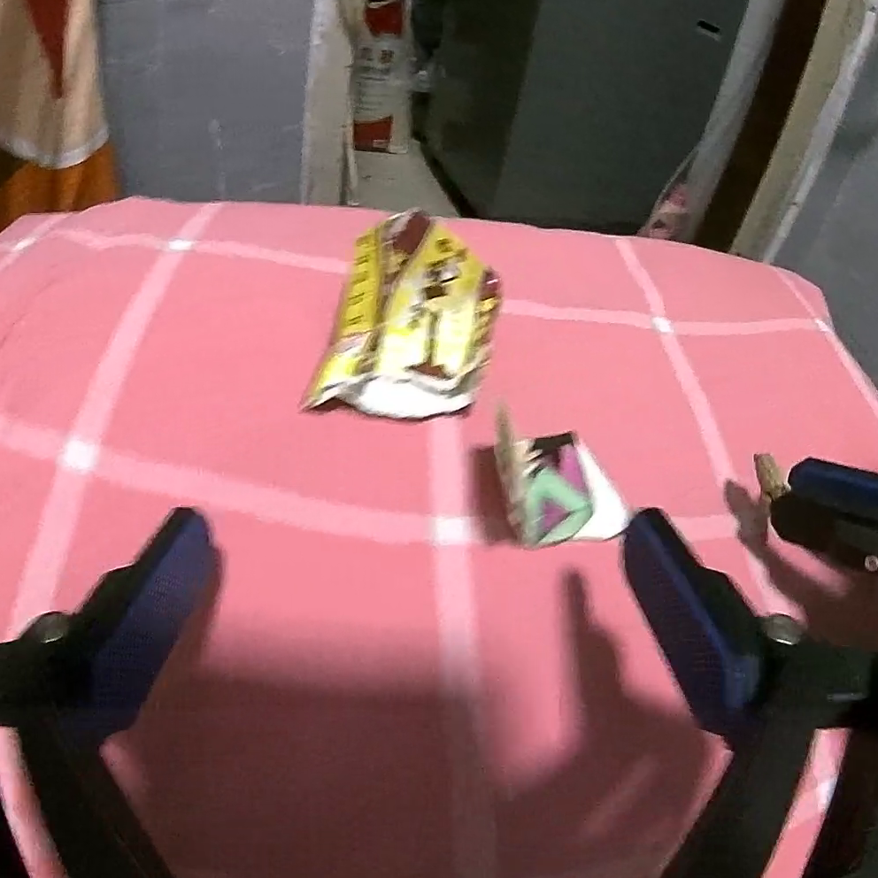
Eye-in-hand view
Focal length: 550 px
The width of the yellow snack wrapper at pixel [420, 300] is 52 mm.
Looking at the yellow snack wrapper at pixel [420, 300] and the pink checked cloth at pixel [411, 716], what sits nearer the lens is the pink checked cloth.
